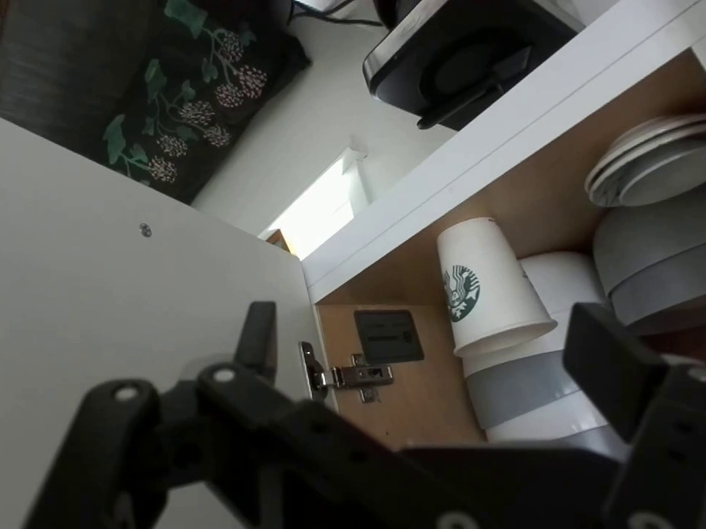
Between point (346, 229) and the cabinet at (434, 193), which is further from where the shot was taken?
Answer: point (346, 229)
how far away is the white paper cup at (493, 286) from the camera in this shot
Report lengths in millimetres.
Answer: approximately 402 mm
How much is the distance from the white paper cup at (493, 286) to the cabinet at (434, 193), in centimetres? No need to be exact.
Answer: approximately 8 cm
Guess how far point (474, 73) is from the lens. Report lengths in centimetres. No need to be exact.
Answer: approximately 60 cm
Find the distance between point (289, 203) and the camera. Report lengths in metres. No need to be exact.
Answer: approximately 1.23 m
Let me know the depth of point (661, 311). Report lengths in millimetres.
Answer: approximately 434 mm
